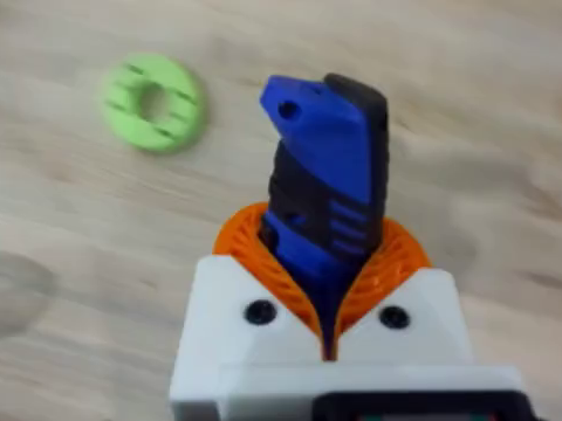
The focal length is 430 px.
From the camera, how far is the surface at (42,244)?
(a) 27.1 cm (b) 45.3 cm
(b) 45.3 cm
Can you tell how far the surface at (516,229) is from the camera?
(a) 21.8 cm (b) 40.3 cm (c) 74.3 cm (d) 137.0 cm
(b) 40.3 cm
Checking: how far is the surface at (227,105) from my camera right now?
(a) 43.1 cm (b) 24.6 cm
(a) 43.1 cm
The surface at (426,73) is how far from the camera?
(a) 41.0 cm (b) 22.2 cm (c) 75.8 cm
(a) 41.0 cm
Estimate how far from the lens the surface at (150,109) is.
(a) 24.4 cm (b) 43.2 cm
(b) 43.2 cm
Could you estimate how far the surface at (97,207) is from the camera?
(a) 80.8 cm (b) 44.6 cm
(b) 44.6 cm
Give the depth of the surface at (32,152) relative to the camera.
(a) 45.2 cm (b) 73.0 cm
(a) 45.2 cm
